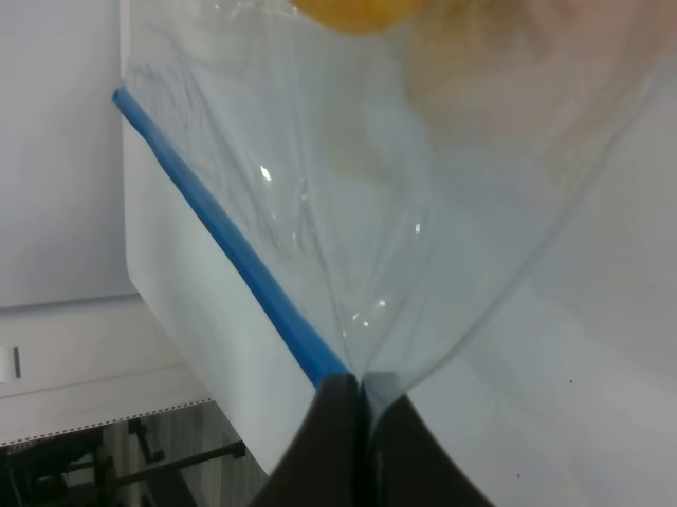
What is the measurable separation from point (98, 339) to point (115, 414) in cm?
17.6

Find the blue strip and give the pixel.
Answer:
[227,238]

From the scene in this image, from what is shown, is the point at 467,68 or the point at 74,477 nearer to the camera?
the point at 467,68

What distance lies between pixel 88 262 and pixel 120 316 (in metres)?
0.33

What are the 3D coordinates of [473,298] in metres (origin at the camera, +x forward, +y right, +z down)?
(0.242, 0.052, 0.016)

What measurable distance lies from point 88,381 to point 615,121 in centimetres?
111.3

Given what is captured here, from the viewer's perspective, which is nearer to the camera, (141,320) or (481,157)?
(481,157)

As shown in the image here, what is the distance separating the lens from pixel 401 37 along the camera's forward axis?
0.867 ft

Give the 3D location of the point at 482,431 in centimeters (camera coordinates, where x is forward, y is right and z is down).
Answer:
(24.2, 5.5, 6.6)

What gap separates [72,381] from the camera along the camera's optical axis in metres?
1.12

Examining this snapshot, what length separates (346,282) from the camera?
31.8 centimetres

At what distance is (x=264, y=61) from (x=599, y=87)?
224mm

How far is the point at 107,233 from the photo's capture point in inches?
30.47

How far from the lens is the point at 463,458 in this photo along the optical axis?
0.25m

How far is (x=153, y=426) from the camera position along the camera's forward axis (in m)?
2.66

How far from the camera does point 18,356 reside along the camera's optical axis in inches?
41.68

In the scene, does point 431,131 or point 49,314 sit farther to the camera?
point 49,314

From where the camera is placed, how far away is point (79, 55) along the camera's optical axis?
2.174 feet
